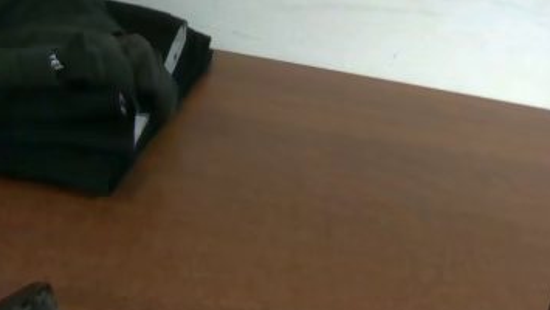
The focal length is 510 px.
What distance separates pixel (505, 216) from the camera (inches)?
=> About 16.7 in.
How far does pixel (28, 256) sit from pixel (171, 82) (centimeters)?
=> About 15.9 cm.
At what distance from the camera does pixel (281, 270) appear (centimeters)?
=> About 33.5 cm.
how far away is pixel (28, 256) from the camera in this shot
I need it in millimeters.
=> About 314 mm.
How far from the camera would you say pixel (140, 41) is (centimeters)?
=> About 39.8 cm.
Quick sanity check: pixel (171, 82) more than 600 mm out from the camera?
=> Nope.
